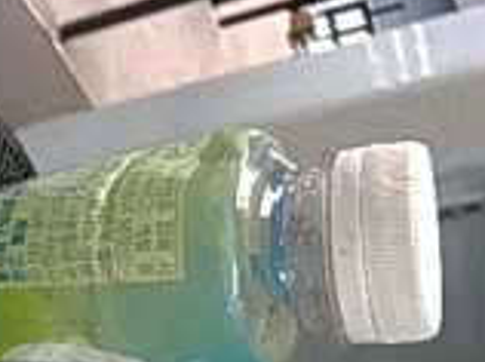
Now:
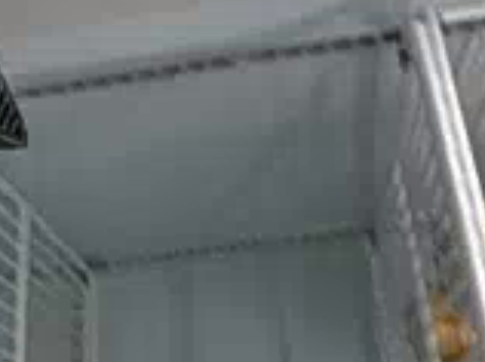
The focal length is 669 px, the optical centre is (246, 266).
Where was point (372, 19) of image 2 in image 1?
[476, 187]
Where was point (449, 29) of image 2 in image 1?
out of view
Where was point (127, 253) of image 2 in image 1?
out of view
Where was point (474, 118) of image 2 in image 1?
out of view
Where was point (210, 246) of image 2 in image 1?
out of view
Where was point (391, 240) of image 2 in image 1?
out of view
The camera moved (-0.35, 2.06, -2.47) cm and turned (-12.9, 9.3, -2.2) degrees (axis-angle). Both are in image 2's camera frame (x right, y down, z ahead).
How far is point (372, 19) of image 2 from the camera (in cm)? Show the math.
Same point in image 1: (476, 187)
Lens distortion: small
With the camera's turn undone = (476, 187) rotated by (12.9, -9.3, 2.2) degrees = (374, 41)
Shift in y = 41 − 19 = 22 px
Pixels from centre = 41 − 266 = -225 px
Depth = (focal length × move down − pixels from centre × move ahead) ÷ shift = (669 × 2.06 − (-225) × (-2.47)) ÷ 22 = (1378.14 − 555.75) ÷ 22 = 822.39 ÷ 22 = 37.4 cm
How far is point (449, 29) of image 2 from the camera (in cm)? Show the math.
Same point in image 1: out of view, so can't triangulate
Depth by eye ≈ 37.7 cm
